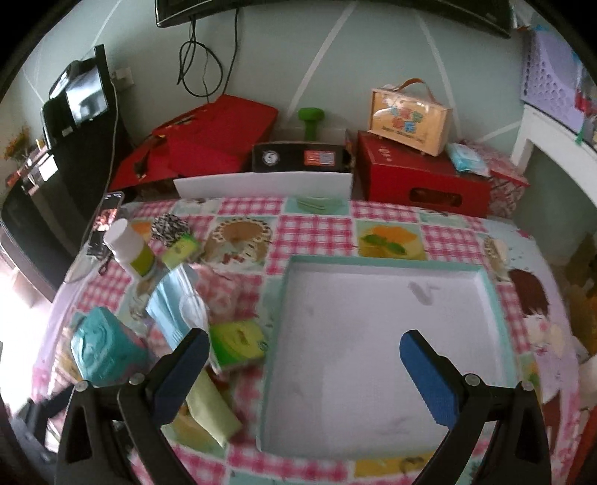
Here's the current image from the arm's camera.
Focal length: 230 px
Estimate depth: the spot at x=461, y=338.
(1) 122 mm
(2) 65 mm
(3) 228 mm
(3)
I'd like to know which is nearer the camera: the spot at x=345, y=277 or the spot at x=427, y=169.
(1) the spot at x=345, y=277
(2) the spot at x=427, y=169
(1)
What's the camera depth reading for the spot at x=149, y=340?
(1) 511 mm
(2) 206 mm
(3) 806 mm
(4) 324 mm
(2)
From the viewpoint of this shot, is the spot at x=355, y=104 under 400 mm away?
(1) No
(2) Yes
(1)
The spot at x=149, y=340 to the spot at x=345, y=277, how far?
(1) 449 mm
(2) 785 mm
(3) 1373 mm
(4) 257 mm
(4)
